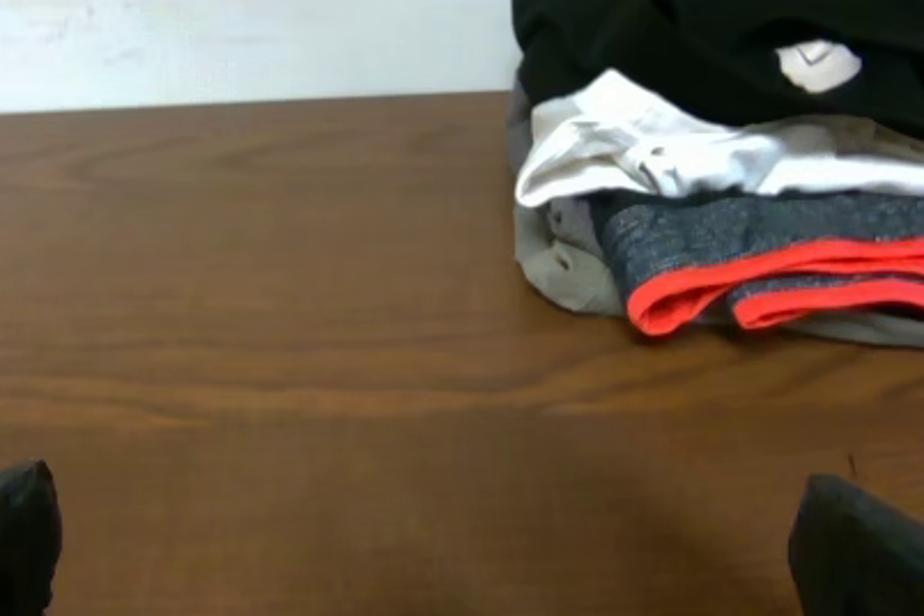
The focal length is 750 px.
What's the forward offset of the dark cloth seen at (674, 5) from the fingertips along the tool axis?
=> around 26.0cm
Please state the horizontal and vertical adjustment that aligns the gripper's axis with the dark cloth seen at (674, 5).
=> right by 10.4cm; up by 3.7cm
